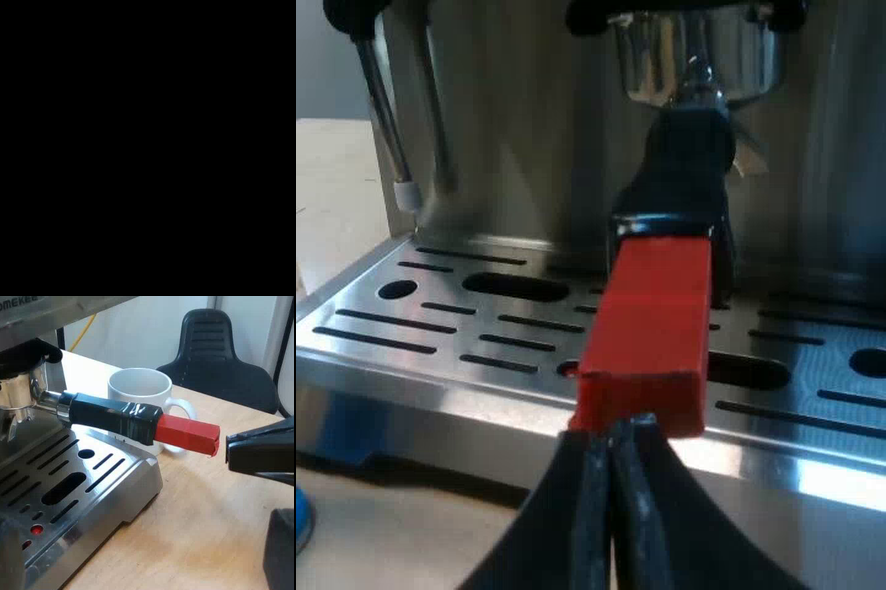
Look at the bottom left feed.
Operator: For my depth test, please say which of the table at x=213, y=538 and the dark handle at x=112, y=415 is the farther object.
Robot: The table
Operator: Can you tell me whether the surface at x=215, y=412 or the surface at x=196, y=585 is closer to the camera?
Robot: The surface at x=196, y=585
Operator: is the camera less than 430 millimetres away from the surface at x=66, y=315
(Y/N)
Robot: Y
Operator: Need to know how much deeper the surface at x=175, y=301 is than the surface at x=126, y=372. Don't use digits.
Robot: Eight hundred twenty-one millimetres
Operator: Depth estimate for the surface at x=172, y=319, please. Don't use digits.
Robot: One thousand three hundred eighty-nine millimetres
